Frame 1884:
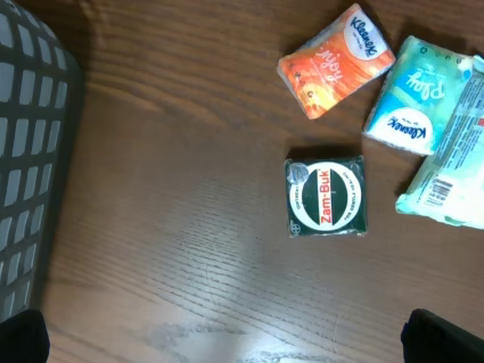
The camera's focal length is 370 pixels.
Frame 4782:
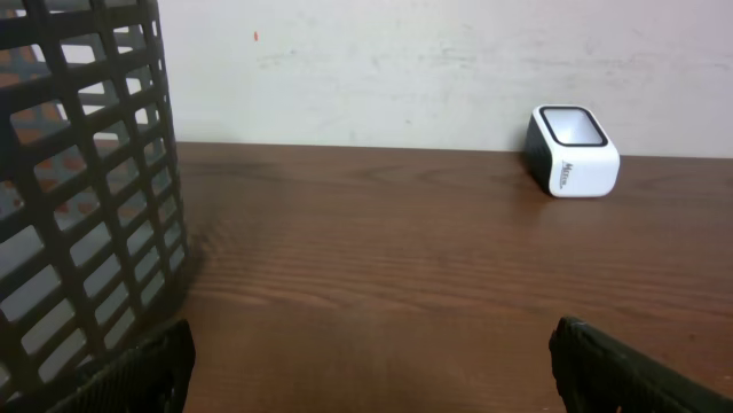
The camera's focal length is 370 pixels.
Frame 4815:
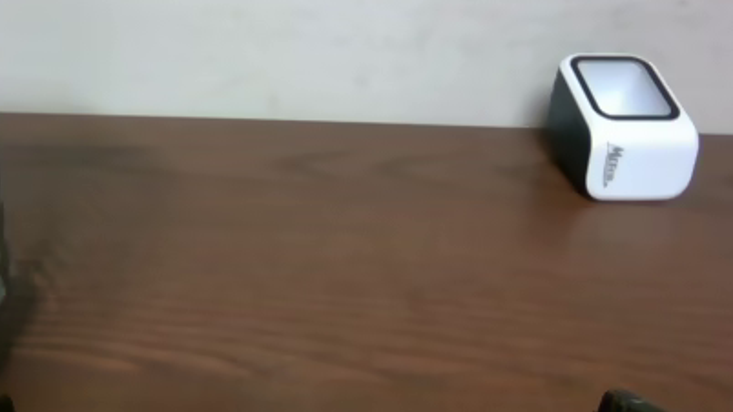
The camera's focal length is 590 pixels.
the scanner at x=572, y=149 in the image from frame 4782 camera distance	0.461 meters
